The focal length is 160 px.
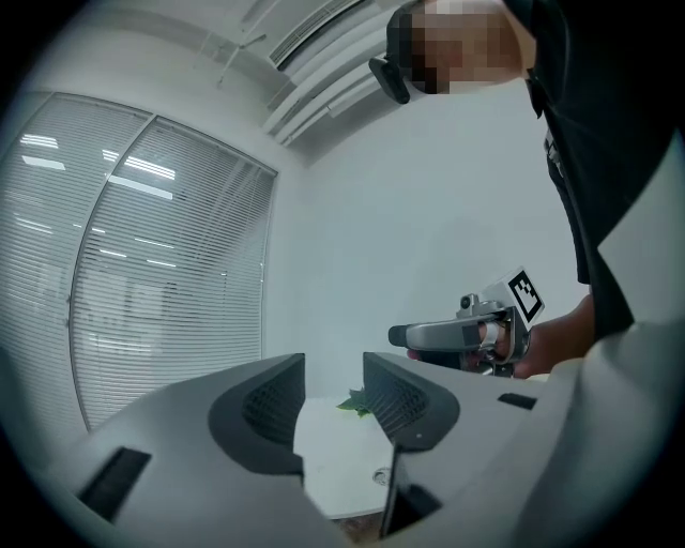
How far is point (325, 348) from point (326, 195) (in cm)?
110.4

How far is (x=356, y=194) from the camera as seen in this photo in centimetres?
101.8

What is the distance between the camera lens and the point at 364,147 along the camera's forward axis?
107.9 cm

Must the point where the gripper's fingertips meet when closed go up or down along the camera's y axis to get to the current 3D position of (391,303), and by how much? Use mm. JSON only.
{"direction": "down", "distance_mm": 92}

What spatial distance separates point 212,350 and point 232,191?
101.9 centimetres

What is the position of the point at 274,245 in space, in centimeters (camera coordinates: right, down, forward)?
(-49.4, -20.2, 111.8)

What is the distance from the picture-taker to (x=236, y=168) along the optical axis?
947 mm

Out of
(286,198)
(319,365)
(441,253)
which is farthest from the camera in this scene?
(286,198)

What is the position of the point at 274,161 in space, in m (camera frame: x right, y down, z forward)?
(-0.606, -1.004, 1.211)

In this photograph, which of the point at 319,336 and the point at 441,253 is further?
the point at 319,336

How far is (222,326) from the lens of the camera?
76.2 centimetres

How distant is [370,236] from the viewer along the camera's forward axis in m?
0.891

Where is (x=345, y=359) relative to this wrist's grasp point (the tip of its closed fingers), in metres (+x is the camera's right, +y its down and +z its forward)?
(0.007, 0.418, 0.714)

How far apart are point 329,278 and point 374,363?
2.999ft

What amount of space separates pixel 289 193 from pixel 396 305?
49.38 inches

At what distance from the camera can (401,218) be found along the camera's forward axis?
2.627 ft

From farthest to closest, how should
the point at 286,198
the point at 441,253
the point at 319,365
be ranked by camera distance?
the point at 286,198 > the point at 319,365 > the point at 441,253

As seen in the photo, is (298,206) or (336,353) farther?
(298,206)

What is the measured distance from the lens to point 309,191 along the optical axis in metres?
1.361

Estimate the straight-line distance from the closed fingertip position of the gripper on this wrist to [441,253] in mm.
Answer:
718

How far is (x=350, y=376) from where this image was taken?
2.566 feet

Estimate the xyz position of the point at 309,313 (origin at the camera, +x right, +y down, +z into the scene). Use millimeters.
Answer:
(-216, 264, 1041)

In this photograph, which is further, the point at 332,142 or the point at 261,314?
the point at 332,142

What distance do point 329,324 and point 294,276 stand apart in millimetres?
484

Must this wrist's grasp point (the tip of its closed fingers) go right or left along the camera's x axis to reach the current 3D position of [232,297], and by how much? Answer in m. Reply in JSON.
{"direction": "left", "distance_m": 0.658}

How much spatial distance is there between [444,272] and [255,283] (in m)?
1.074

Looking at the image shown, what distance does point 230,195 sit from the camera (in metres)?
0.909
